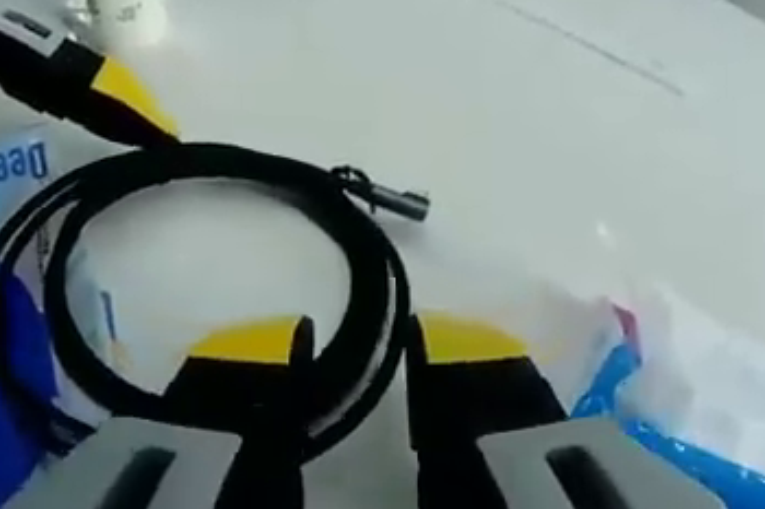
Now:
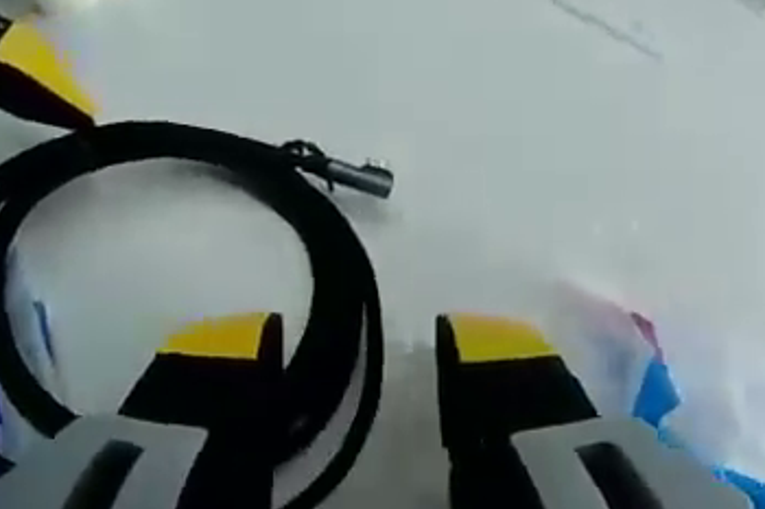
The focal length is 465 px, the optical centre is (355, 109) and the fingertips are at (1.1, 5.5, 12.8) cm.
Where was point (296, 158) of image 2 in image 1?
[343, 181]
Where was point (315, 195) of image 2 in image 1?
[358, 214]
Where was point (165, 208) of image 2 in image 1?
[219, 218]
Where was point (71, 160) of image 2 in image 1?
[135, 174]
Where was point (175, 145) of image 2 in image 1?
[231, 165]
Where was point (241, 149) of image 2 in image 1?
[292, 171]
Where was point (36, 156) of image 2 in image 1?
[99, 169]
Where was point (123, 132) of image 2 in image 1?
[184, 151]
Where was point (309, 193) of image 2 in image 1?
[352, 212]
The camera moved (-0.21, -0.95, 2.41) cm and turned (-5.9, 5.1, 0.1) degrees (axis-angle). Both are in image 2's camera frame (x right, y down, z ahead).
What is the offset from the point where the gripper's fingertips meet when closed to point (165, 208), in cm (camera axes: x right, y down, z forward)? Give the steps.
Same point in image 1: (219, 218)
Lens distortion: noticeable, but triangulation still works here
Corrected for the turn = (219, 218) rotated by (5.9, -5.1, -0.1) degrees = (176, 171)
Shift in y = 171 − 208 = -37 px
Pixels from centre = 171 − 109 = 62 px
Depth = (focal length × move down − pixels from centre × move ahead) ÷ shift = (465 × (-0.95) − 62 × 2.41) ÷ (-37) = (-441.75 − 149.42) ÷ (-37) = -591.17 ÷ (-37) = 16.0 cm
Right of the camera ≈ -7.1 cm
Down from the camera ≈ 3.7 cm
Offset = (right, down, depth) − fingertips = (-7.1, 3.7, 16.0) − (1.1, 5.5, 12.8) = (-8.2, -1.8, 3.2) cm
Between the fingers? no
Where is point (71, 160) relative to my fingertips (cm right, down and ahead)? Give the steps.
Same point in image 1: (135, 174)
Lens distortion: noticeable, but triangulation still works here
Corrected for the turn = (135, 174) rotated by (5.9, -5.1, -0.1) degrees = (84, 128)
Shift in y = 128 − 160 = -32 px
Pixels from centre = 128 − 109 = 19 px
Depth = (focal length × move down − pixels from centre × move ahead) ÷ shift = (465 × (-0.95) − 19 × 2.41) ÷ (-32) = (-441.75 − 45.79) ÷ (-32) = -487.54 ÷ (-32) = 15.2 cm
Right of the camera ≈ -10.8 cm
Down from the camera ≈ 1.9 cm
Offset = (right, down, depth) − fingertips = (-10.8, 1.9, 15.2) − (1.1, 5.5, 12.8) = (-11.9, -3.6, 2.4) cm
Between the fingers? no
